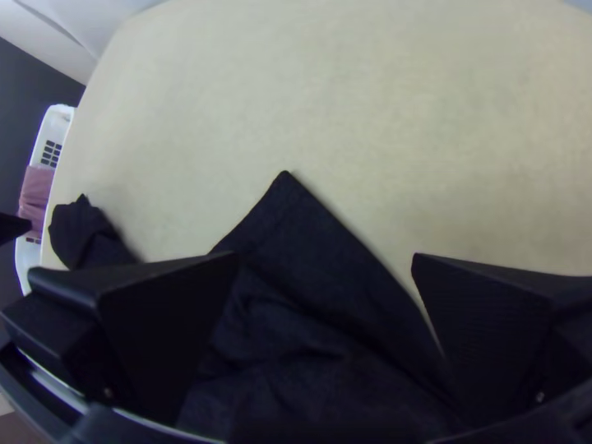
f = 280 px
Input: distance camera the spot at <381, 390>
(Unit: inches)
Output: 6.0
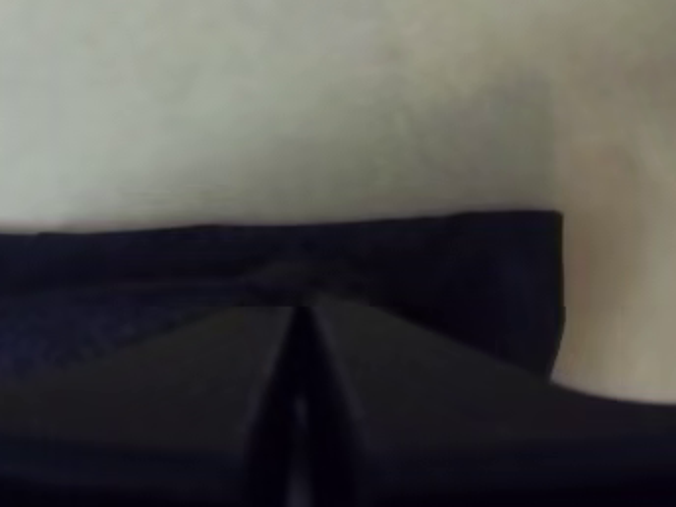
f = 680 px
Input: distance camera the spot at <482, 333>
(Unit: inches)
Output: 5.6
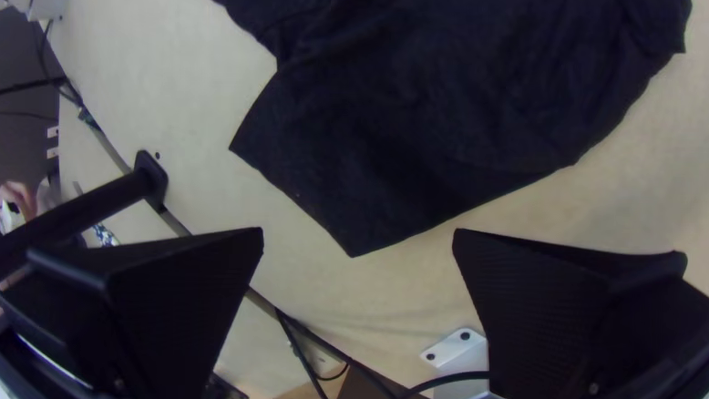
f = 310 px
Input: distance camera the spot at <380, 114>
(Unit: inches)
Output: 6.5
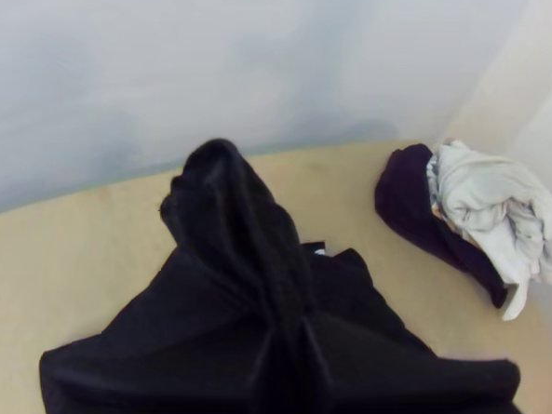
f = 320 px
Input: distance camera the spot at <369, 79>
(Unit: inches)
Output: 20.7
